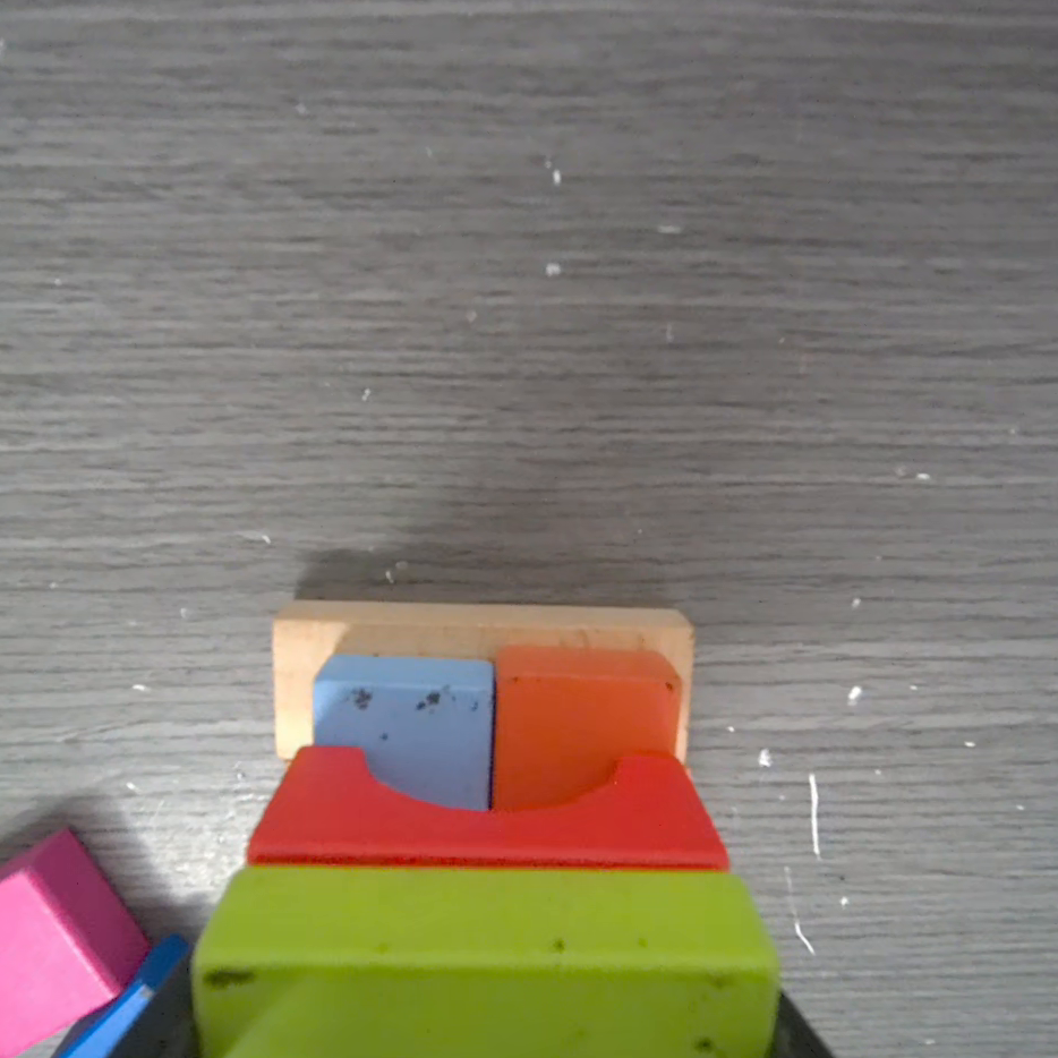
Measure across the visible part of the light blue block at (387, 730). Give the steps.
True span ≈ 2.8 cm
Edge pixels: (313, 727), (493, 735)
Span in pixels = √((493 - 313)² + (735 - 727)²) = 180 px
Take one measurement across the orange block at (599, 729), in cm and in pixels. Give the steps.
True span ≈ 2.9 cm
Edge pixels: (496, 727), (677, 731)
Span in pixels = √((677 - 496)² + (731 - 727)²) = 181 px
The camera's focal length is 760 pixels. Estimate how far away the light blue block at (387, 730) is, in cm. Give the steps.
Distance from the camera = focal length · true span / span in pixels = 760 · 2.8 / 180 = 11.8 cm
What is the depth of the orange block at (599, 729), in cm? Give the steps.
Distance from the camera = focal length · true span / span in pixels = 760 · 2.9 / 181 = 12.2 cm
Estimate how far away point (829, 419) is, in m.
0.14
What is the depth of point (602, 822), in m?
0.10
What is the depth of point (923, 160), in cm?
13.1
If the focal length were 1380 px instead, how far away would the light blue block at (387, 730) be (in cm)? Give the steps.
Distance from the camera = focal length · true span / span in pixels = 1380 · 2.8 / 180 = 21.5 cm
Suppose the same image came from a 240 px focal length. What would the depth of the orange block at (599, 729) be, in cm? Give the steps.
Distance from the camera = focal length · true span / span in pixels = 240 · 2.9 / 181 = 3.8 cm
